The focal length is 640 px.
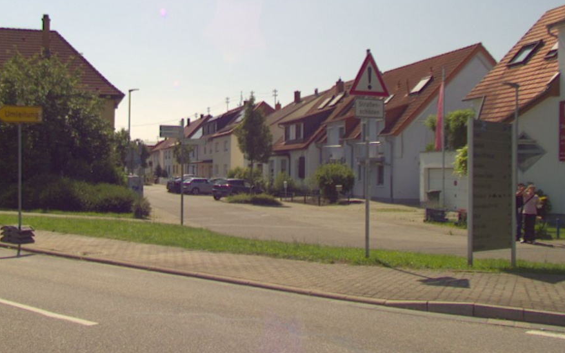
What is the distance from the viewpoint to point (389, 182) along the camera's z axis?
138ft

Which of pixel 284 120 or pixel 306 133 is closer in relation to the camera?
pixel 306 133

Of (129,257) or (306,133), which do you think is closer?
(129,257)

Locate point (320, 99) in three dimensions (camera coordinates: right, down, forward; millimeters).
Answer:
(3535, -7292, 63770)

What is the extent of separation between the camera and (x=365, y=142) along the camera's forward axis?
4520 cm

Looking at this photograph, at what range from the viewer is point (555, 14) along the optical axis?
34.6 metres

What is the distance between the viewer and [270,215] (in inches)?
1266

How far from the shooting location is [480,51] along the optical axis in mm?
42671

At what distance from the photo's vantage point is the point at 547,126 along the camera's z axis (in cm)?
2865

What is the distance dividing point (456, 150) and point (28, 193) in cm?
2173

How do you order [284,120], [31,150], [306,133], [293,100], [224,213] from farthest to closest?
1. [293,100]
2. [284,120]
3. [306,133]
4. [224,213]
5. [31,150]

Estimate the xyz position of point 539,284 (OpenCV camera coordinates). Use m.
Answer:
(3.39, 1.39, 9.35)

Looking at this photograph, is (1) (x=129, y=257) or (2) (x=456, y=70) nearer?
(1) (x=129, y=257)

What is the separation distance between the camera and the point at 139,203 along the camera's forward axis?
25114mm

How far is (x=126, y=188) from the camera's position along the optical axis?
103ft

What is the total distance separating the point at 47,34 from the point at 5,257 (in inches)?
1367

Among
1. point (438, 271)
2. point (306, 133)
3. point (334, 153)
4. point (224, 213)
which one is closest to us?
point (438, 271)

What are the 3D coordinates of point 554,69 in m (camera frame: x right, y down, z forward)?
(11.44, -4.50, 29.60)

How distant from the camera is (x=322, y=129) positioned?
52920 mm

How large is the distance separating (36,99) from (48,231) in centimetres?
1748

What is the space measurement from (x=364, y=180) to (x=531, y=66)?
1577 centimetres

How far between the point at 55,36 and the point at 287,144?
22.3 meters

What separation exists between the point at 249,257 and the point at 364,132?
3430 cm
